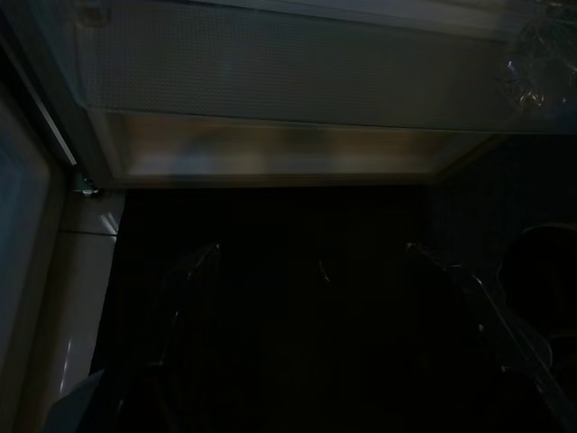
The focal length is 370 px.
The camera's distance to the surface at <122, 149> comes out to 45.6 cm.
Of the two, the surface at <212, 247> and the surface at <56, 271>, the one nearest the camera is the surface at <212, 247>.
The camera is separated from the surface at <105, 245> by 48.8 cm.
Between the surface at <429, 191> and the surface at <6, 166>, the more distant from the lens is the surface at <429, 191>.
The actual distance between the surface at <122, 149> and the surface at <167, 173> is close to 7.3 cm.
